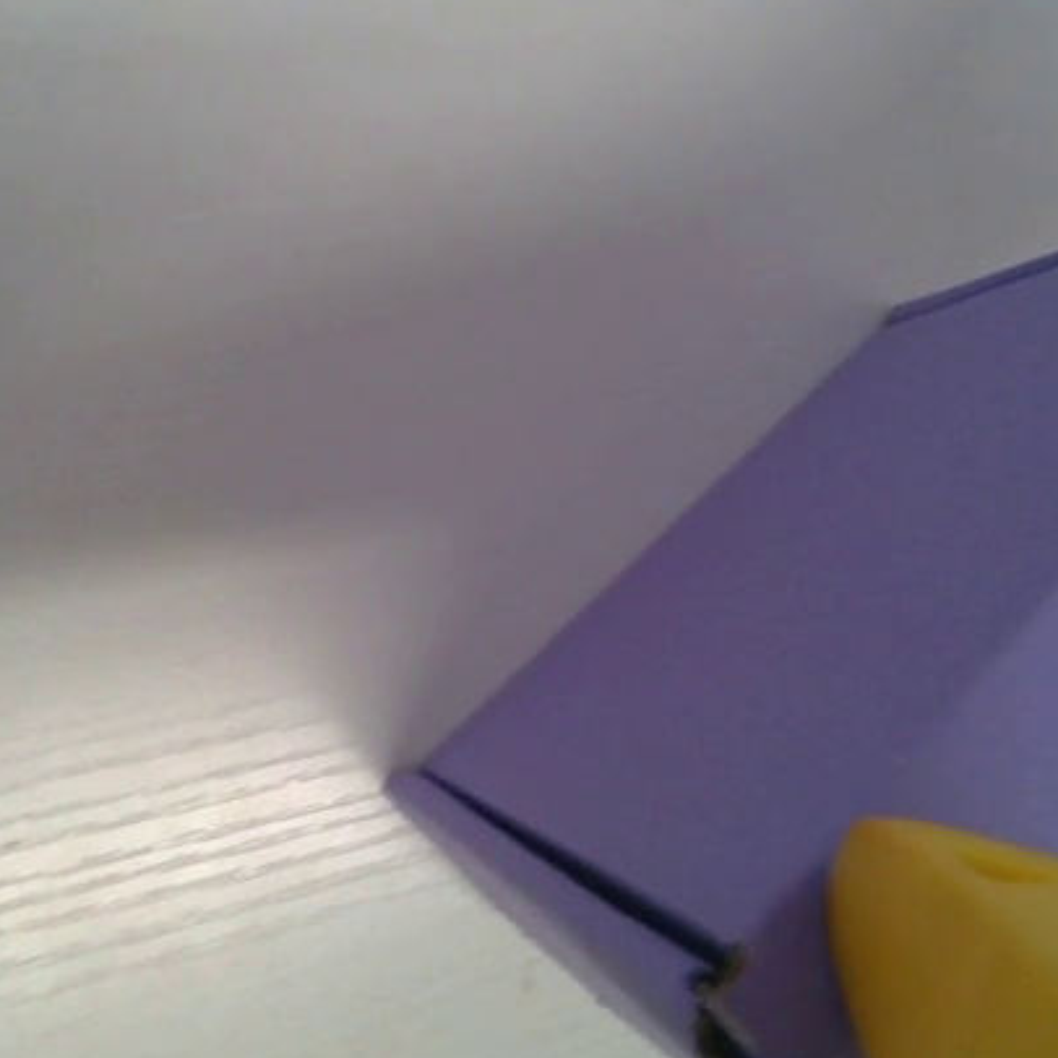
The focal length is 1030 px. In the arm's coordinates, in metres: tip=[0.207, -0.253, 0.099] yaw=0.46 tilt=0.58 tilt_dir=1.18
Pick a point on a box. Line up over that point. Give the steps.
Box: at (913, 590)
Where the gripper would land: (182, 664)
Offset right in the image ~ 0.073 m
Offset up in the image ~ 0.019 m
Image right, in the arm's axes = (cos(yaw), sin(yaw)) = (cos(0.46), sin(0.46)) = (0.896, 0.444)
Image up, in the arm's axes = (-sin(yaw), cos(yaw)) = (-0.444, 0.896)
Move = offset right * image right + offset up * image up = 0.073 * (0.896, 0.444) + 0.019 * (-0.444, 0.896) = (0.057, 0.049) m
New position = tip + move = (0.207, -0.253) + (0.057, 0.049) = (0.264, -0.204) m
Length of the move = sqrt(0.057**2 + 0.049**2) = 0.075 m
Lined up before moving (within 0.02 m)? 0.075 >= 0.02, so no
